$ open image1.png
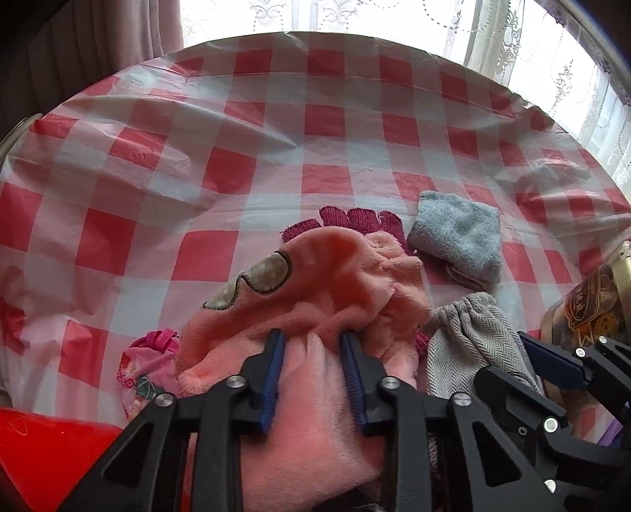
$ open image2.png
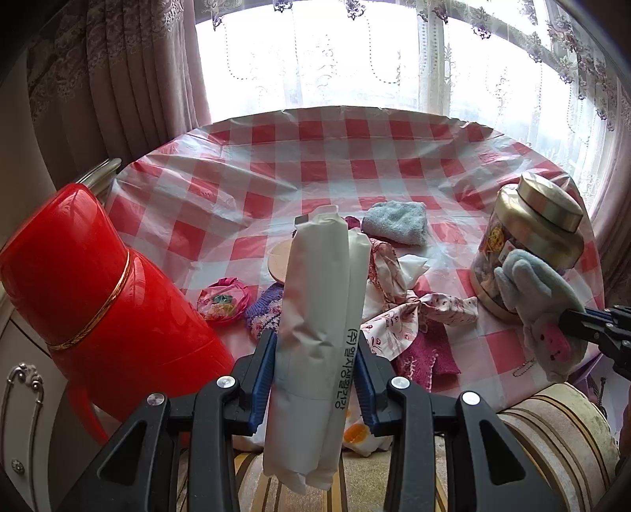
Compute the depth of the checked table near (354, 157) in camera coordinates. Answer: 50.6 centimetres
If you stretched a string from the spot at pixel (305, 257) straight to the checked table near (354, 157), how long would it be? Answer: 48.8 centimetres
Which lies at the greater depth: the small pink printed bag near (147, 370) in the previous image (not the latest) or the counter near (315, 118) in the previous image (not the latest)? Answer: The counter
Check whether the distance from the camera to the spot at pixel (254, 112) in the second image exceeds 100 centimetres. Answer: No
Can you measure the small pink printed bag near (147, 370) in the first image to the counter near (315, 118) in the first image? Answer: 34.4 centimetres
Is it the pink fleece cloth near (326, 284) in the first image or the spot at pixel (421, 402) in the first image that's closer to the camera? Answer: The spot at pixel (421, 402) in the first image
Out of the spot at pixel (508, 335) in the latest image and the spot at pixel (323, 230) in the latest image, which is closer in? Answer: The spot at pixel (323, 230) in the latest image
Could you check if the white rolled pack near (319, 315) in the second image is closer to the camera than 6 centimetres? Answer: No
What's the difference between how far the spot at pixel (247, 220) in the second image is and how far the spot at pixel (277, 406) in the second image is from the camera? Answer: 33.6 centimetres
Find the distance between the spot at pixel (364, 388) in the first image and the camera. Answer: 7.6 centimetres
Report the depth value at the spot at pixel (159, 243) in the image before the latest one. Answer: 20.4 centimetres
